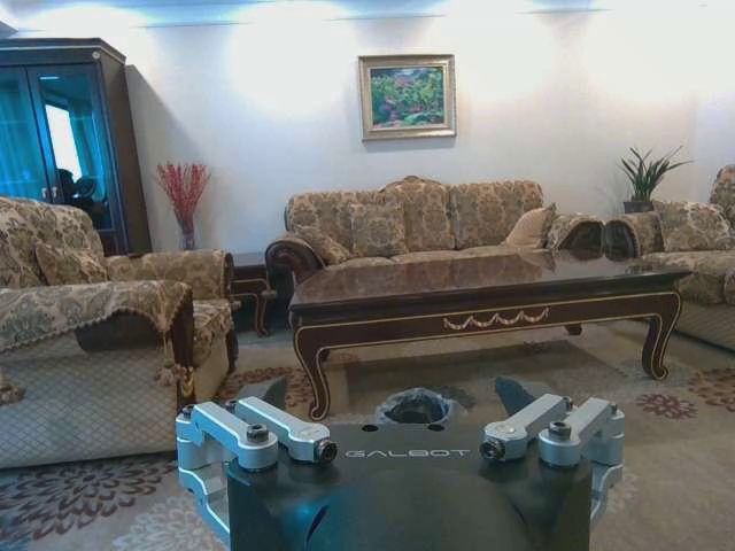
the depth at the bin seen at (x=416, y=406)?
146.5 cm

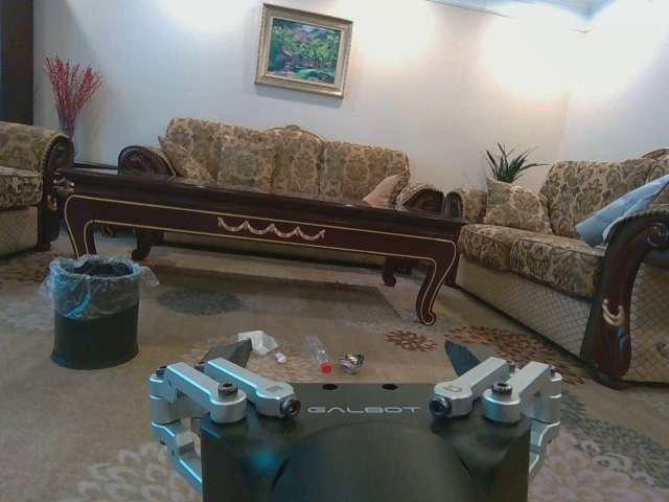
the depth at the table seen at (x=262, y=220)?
173.6 cm

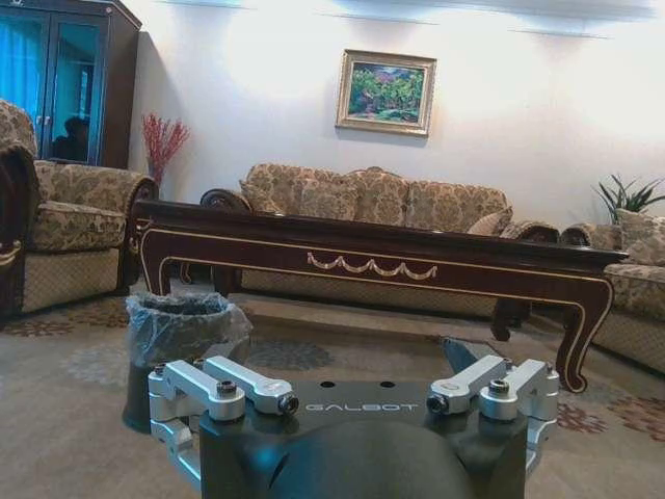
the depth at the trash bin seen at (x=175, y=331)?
83.0 cm

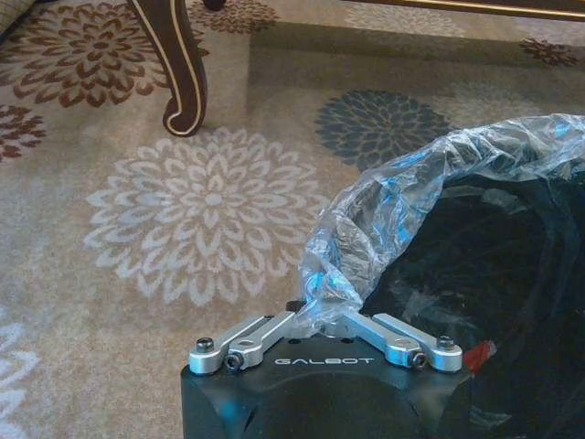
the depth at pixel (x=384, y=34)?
125.5 cm

